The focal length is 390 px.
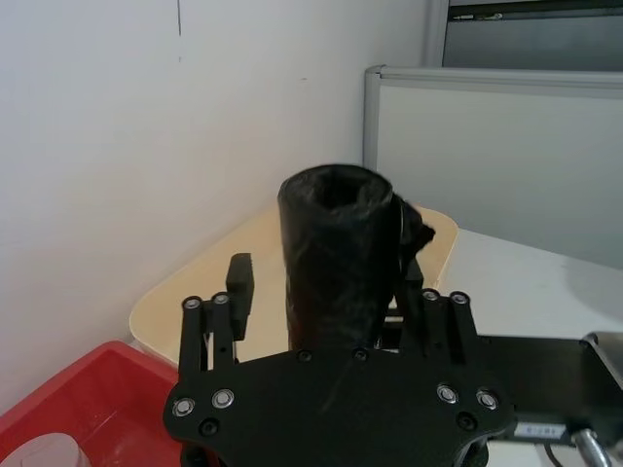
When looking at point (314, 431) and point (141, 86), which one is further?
point (141, 86)

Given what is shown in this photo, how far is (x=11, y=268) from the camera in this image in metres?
0.322

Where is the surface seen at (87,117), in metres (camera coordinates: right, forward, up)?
(-0.192, 0.324, 0.094)

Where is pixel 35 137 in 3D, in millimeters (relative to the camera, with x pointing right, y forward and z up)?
(-219, 299, 71)

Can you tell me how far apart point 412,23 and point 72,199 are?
2.269 feet

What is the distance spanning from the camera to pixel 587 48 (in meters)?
0.670

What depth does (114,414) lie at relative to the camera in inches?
13.74

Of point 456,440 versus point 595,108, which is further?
point 595,108

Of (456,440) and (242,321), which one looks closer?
(456,440)

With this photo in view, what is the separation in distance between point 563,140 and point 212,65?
50.8cm

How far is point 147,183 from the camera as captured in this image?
396 millimetres

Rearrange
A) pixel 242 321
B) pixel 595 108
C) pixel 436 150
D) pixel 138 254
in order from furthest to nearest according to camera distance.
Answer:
pixel 436 150 > pixel 595 108 > pixel 138 254 > pixel 242 321

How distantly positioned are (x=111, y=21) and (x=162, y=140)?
0.370 ft

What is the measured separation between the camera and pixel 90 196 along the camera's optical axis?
0.352 meters

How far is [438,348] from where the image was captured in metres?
0.133

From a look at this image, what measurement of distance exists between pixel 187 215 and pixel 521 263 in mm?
469

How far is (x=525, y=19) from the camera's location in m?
0.692

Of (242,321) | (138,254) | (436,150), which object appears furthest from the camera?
(436,150)

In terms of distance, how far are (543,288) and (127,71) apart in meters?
0.545

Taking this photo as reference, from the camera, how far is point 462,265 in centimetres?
55.6

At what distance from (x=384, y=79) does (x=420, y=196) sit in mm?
225

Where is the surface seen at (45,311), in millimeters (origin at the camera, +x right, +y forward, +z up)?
(-253, 358, -80)

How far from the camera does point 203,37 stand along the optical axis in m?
0.387
